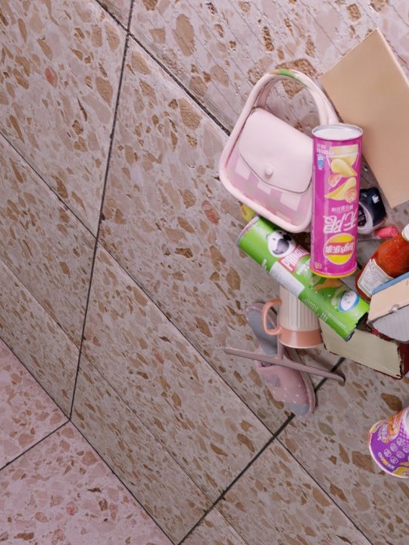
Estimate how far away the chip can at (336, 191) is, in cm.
98.4
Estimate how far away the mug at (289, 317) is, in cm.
120.3
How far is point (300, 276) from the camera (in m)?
1.059
